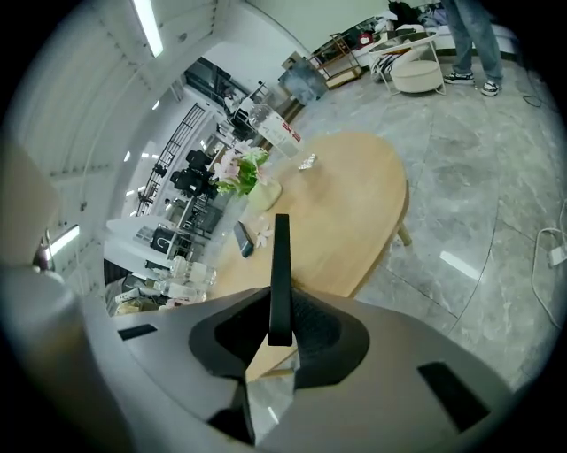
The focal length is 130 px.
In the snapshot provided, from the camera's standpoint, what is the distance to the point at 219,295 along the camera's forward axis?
17.04 inches

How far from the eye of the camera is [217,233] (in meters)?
2.640

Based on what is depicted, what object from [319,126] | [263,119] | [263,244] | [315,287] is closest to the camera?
[315,287]

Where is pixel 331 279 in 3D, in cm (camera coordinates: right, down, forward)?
(7.3, 8.4, 18.8)

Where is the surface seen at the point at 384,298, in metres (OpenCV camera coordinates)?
(0.441, 0.326, 0.453)

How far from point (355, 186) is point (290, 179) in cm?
21.9

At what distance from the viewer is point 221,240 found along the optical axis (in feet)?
7.322

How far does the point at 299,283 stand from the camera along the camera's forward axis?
22.2 cm

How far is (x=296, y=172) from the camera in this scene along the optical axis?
385 millimetres

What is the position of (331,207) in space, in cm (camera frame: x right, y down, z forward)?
(9.1, -3.1, 24.2)

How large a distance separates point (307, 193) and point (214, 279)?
0.514 m

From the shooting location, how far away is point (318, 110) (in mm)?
1688

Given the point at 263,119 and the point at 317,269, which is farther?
the point at 263,119

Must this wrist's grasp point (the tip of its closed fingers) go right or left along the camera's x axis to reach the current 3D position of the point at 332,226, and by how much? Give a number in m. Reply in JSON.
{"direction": "right", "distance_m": 0.093}

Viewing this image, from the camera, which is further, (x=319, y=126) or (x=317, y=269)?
(x=319, y=126)

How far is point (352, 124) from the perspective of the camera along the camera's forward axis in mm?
994

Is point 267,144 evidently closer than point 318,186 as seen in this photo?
No

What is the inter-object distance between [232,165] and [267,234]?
0.679ft

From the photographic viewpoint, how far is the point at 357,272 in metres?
0.165

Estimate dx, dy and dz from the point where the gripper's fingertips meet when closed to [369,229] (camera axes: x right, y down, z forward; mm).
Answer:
(133, -45, 68)

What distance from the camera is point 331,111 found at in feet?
4.505

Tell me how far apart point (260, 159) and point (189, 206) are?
2.868 meters

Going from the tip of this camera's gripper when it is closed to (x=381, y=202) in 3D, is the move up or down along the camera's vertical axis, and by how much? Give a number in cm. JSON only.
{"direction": "up", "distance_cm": 8.6}

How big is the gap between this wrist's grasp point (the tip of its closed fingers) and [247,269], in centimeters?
28.0

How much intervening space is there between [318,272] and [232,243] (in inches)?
15.55

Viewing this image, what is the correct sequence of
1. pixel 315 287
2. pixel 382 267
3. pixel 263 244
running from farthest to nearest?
pixel 382 267, pixel 263 244, pixel 315 287

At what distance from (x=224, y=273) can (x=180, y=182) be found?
3.430 meters
